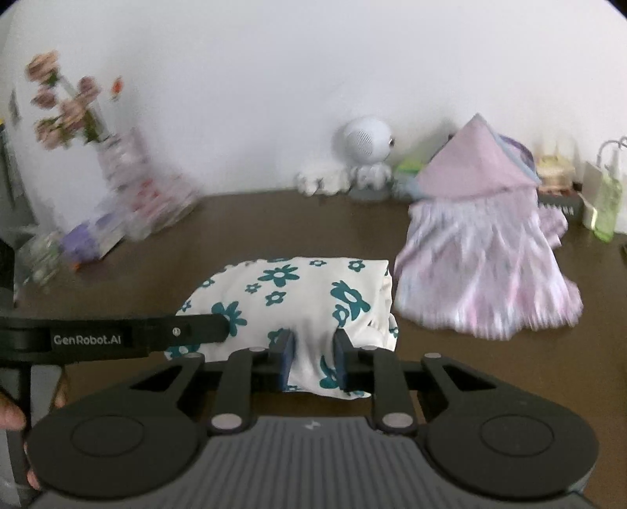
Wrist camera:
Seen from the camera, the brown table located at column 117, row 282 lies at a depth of 14.5 in.
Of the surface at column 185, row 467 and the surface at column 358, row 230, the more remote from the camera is the surface at column 358, row 230.
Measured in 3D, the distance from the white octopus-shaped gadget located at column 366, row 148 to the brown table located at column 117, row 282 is 16.7 in.
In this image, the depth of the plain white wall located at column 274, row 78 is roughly 17.1 in.
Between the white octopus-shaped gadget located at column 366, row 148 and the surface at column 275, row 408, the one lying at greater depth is the white octopus-shaped gadget located at column 366, row 148.
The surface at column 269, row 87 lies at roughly 17.6 in from the camera.
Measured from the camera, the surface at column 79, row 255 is 17.3 in away.
